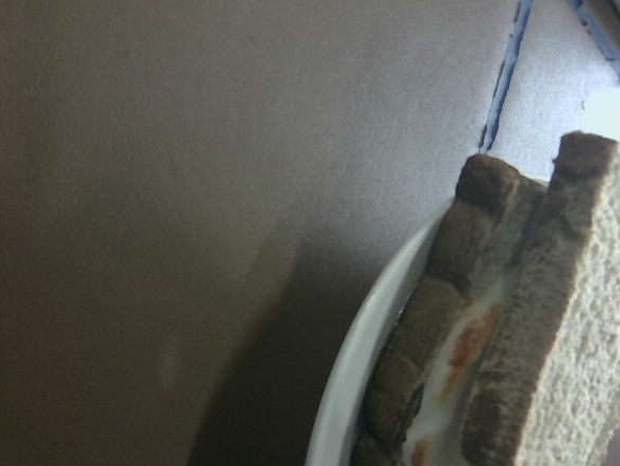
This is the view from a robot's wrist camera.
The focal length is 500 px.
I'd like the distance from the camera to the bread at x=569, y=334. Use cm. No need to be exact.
Roughly 14 centimeters.
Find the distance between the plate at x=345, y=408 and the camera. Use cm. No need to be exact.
Roughly 14 centimeters from the viewpoint.
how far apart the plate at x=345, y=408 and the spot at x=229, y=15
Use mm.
It comes to 117 millimeters.
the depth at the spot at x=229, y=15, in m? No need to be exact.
Its depth is about 0.14 meters.
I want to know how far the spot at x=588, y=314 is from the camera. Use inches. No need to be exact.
It's 6 inches away.
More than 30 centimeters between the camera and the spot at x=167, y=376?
no
